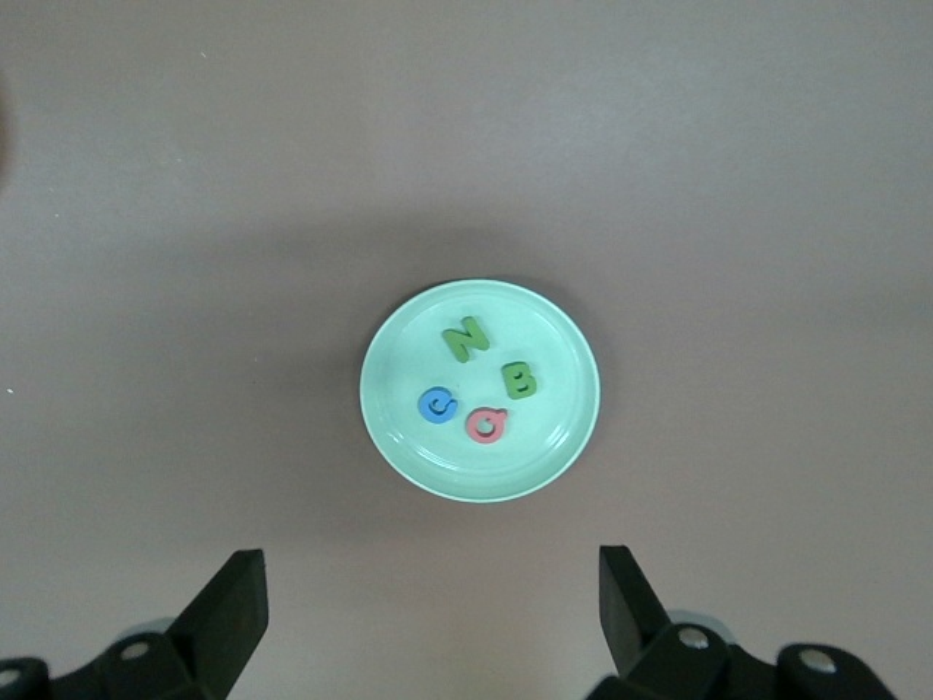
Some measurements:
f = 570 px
What's the camera's distance to the mint green plate seen at (448, 451)?
Answer:
About 50.6 centimeters.
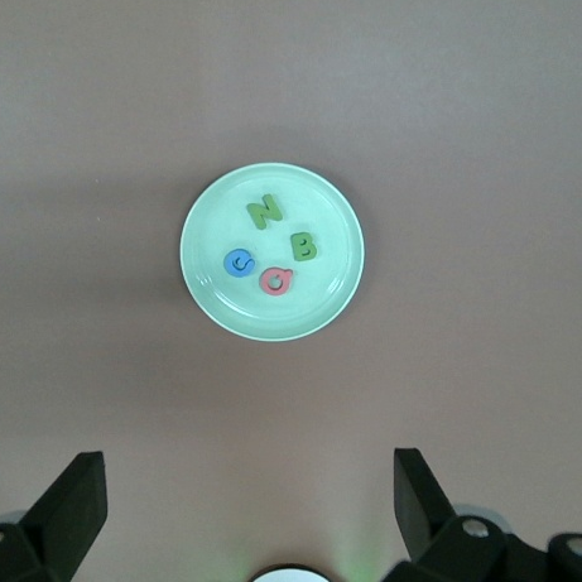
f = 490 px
What's the camera's distance to the green small letter seen at (269, 210)?
Answer:
About 53.2 centimeters.
